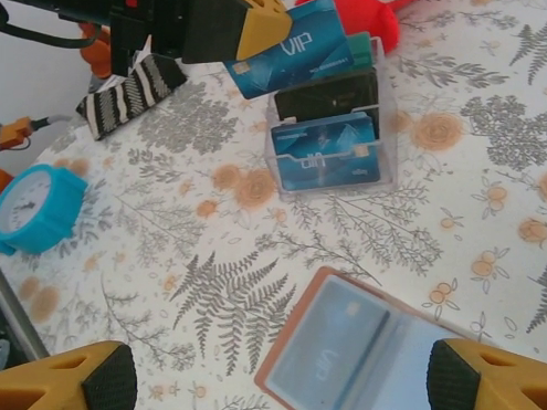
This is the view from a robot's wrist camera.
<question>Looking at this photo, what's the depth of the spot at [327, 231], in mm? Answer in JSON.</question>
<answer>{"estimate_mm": 371}</answer>
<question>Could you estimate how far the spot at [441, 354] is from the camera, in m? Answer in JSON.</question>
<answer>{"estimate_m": 0.087}</answer>
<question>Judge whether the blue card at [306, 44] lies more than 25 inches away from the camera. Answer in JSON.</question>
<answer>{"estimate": false}</answer>
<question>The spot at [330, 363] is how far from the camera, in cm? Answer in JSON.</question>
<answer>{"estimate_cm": 30.6}</answer>
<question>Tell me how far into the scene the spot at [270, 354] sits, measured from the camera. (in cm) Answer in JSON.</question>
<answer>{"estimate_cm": 33.6}</answer>
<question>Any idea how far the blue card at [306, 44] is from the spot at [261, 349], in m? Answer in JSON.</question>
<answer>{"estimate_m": 0.230}</answer>
